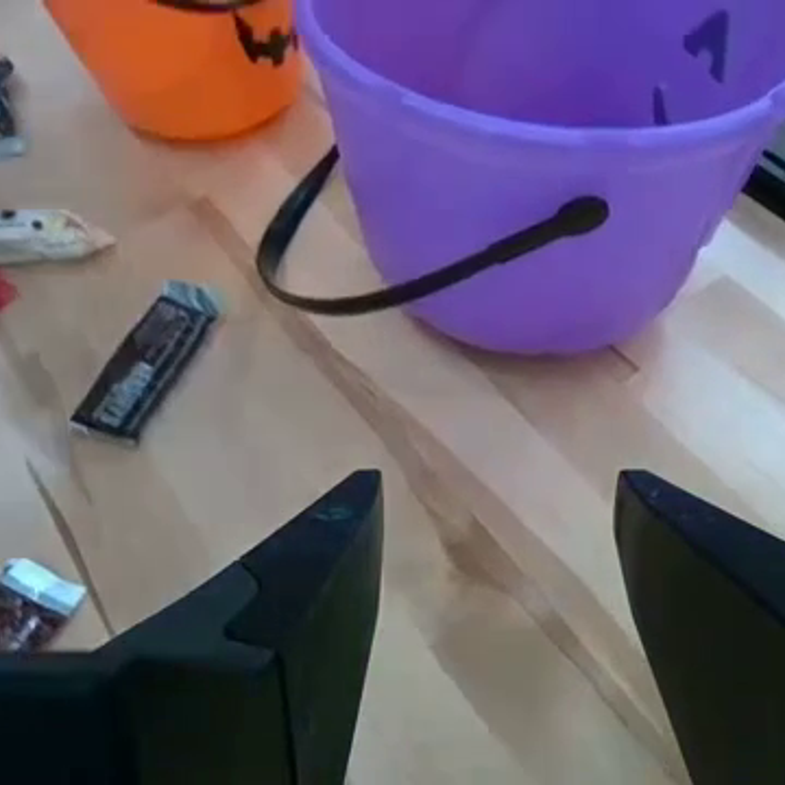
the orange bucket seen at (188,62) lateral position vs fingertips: Left by 14.0 cm
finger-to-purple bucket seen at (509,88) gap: 29.3 cm
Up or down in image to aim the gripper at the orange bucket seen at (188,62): Up
